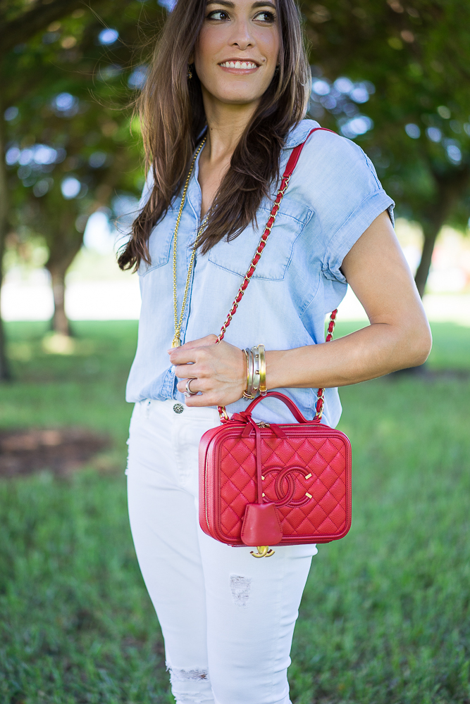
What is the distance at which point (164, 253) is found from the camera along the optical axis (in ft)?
5.38

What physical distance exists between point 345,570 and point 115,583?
130 cm

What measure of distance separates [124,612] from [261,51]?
108 inches

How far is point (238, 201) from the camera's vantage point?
144 cm

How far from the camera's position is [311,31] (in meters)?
5.91

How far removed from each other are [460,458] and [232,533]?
4.82 m

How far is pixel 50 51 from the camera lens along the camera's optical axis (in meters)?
5.88

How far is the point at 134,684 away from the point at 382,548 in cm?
185

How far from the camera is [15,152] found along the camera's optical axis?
10844 mm

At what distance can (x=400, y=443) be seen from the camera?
20.0ft

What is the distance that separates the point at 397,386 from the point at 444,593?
626 cm

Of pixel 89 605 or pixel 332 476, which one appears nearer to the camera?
pixel 332 476

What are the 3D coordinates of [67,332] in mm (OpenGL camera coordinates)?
(-4252, 491, -15922)

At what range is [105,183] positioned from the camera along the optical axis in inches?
539

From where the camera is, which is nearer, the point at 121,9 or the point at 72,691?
the point at 72,691

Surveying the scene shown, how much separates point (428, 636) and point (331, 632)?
45 centimetres

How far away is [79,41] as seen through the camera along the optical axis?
19.9ft

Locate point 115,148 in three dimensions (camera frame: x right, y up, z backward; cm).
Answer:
(-215, 366, -1127)

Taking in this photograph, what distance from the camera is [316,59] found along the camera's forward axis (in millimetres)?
6453

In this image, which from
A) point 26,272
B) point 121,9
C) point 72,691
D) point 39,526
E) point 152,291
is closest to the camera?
point 152,291

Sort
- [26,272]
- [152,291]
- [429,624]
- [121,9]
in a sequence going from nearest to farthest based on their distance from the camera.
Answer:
[152,291] < [429,624] < [121,9] < [26,272]

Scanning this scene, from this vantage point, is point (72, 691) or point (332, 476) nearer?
point (332, 476)

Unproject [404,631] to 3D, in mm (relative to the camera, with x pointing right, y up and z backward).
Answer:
(816, -1343, -3018)
